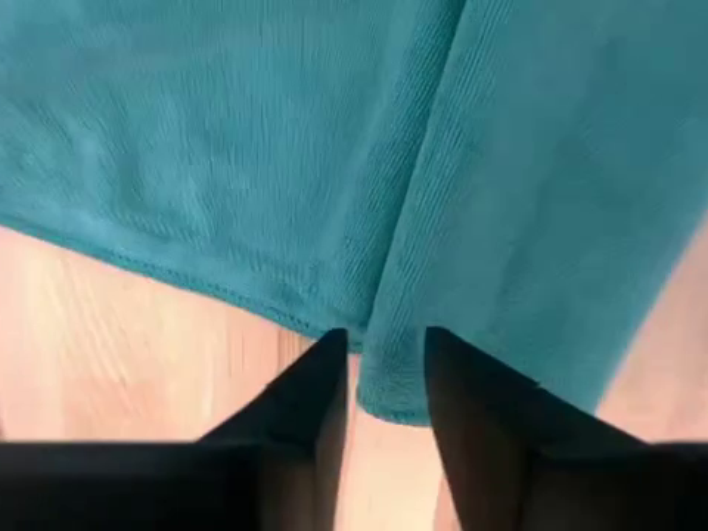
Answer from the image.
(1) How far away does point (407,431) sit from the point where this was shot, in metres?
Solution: 0.156 metres
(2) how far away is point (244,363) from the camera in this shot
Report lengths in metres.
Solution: 0.153 metres
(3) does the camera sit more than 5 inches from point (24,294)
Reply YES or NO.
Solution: YES
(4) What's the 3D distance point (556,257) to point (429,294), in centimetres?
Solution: 3.7 centimetres
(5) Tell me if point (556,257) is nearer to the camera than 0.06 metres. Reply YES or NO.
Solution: NO
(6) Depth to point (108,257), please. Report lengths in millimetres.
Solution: 148 millimetres
